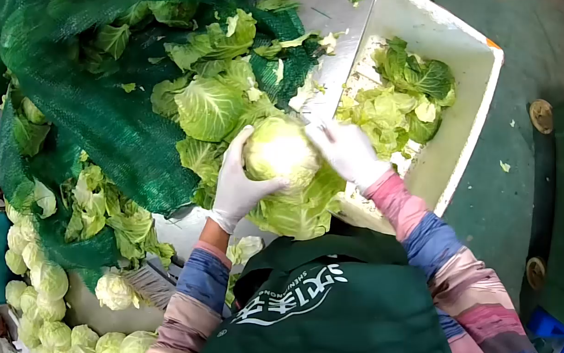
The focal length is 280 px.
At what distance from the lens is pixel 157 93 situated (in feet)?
1.992

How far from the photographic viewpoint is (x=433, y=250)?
0.329 metres

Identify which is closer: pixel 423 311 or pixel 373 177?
pixel 423 311

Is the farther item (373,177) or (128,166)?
(128,166)

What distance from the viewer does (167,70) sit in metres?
0.603

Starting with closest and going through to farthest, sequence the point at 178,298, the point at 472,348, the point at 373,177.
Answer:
the point at 472,348
the point at 178,298
the point at 373,177

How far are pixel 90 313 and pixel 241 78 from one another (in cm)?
85.9

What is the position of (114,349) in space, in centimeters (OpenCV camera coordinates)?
(-45.1, 48.3, 56.6)

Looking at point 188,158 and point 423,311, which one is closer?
point 423,311

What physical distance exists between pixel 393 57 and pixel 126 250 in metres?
0.999

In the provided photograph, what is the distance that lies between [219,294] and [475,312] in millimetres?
338

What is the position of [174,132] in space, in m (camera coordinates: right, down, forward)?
(-0.230, -0.092, 0.571)

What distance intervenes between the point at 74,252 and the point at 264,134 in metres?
0.568

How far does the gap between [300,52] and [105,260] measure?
66.2cm

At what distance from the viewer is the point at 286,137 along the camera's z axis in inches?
17.63

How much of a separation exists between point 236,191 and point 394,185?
23.1 centimetres

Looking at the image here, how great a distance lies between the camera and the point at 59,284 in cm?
61.9

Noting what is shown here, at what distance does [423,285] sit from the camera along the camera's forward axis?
9.67 inches

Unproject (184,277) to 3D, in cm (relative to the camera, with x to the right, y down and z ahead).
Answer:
(-13.6, 14.4, 36.8)

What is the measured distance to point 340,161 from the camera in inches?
15.91

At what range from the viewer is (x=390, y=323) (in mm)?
210

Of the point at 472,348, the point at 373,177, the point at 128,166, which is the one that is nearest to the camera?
the point at 472,348

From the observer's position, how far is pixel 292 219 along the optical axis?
571 mm
